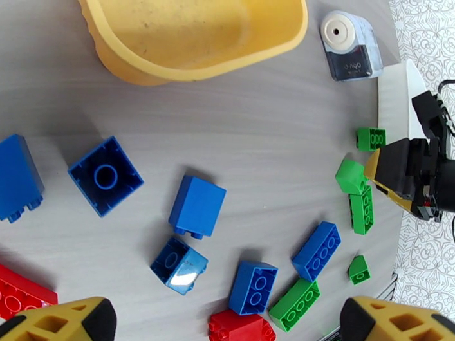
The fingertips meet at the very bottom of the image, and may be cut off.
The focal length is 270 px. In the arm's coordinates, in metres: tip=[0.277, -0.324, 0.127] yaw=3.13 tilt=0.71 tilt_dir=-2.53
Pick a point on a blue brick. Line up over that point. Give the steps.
Blue brick: pixel (8, 172)
Spot straight below the gripper: (129, 243)
Offset right in the image ≈ -0.081 m
Offset up in the image ≈ 0.055 m
Image right, in the arm's axes = (cos(yaw), sin(yaw)) = (cos(3.13), sin(3.13)) = (-1.000, 0.012)
Image up, in the arm's axes = (-sin(yaw), cos(yaw)) = (-0.012, -1.000)
Move = offset right * image right + offset up * image up = -0.081 * (-1.000, 0.012) + 0.055 * (-0.012, -1.000) = (0.080, -0.056) m
Target = tip + move = (0.277, -0.324) + (0.080, -0.056) = (0.357, -0.380) m
Length of the move = sqrt(0.080^2 + (-0.056)^2) = 0.098 m
Lined up before moving (within 0.02 m)? 0.098 >= 0.02, so no
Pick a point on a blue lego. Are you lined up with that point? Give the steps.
Blue lego: pixel (199, 200)
Spot straight below the gripper: (129, 243)
Offset right in the image ≈ 0.050 m
Offset up in the image ≈ 0.031 m
Image right, in the arm's axes = (cos(yaw), sin(yaw)) = (cos(3.13), sin(3.13)) = (-1.000, 0.012)
Image up, in the arm's axes = (-sin(yaw), cos(yaw)) = (-0.012, -1.000)
Move = offset right * image right + offset up * image up = 0.050 * (-1.000, 0.012) + 0.031 * (-0.012, -1.000) = (-0.050, -0.030) m
Target = tip + move = (0.277, -0.324) + (-0.050, -0.030) = (0.227, -0.354) m
Length of the move = sqrt((-0.050)^2 + (-0.030)^2) = 0.058 m
Lined up (within 0.02 m)? 0.058 >= 0.02, so no
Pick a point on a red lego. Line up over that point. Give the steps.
Red lego: pixel (6, 294)
Spot straight below the gripper: (129, 243)
Offset right in the image ≈ -0.099 m
Offset up in the image ≈ -0.021 m
Image right, in the arm's axes = (cos(yaw), sin(yaw)) = (cos(3.13), sin(3.13)) = (-1.000, 0.012)
Image up, in the arm's axes = (-sin(yaw), cos(yaw)) = (-0.012, -1.000)
Move = offset right * image right + offset up * image up = -0.099 * (-1.000, 0.012) + (-0.021) * (-0.012, -1.000) = (0.099, 0.020) m
Target = tip + move = (0.277, -0.324) + (0.099, 0.020) = (0.376, -0.304) m
Length of the move = sqrt(0.099^2 + 0.020^2) = 0.101 m
Lined up before moving (within 0.02 m)? 0.101 >= 0.02, so no
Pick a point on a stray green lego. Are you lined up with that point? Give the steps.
Stray green lego: pixel (292, 306)
Spot straight below the gripper: (129, 243)
Offset right in the image ≈ 0.159 m
Offset up in the image ≈ -0.094 m
Image right, in the arm's axes = (cos(yaw), sin(yaw)) = (cos(3.13), sin(3.13)) = (-1.000, 0.012)
Image up, in the arm's axes = (-sin(yaw), cos(yaw)) = (-0.012, -1.000)
Move = offset right * image right + offset up * image up = 0.159 * (-1.000, 0.012) + (-0.094) * (-0.012, -1.000) = (-0.158, 0.096) m
Target = tip + move = (0.277, -0.324) + (-0.158, 0.096) = (0.119, -0.228) m
Length of the move = sqrt((-0.158)^2 + 0.096^2) = 0.185 m
Lined up (within 0.02 m)? 0.185 >= 0.02, so no
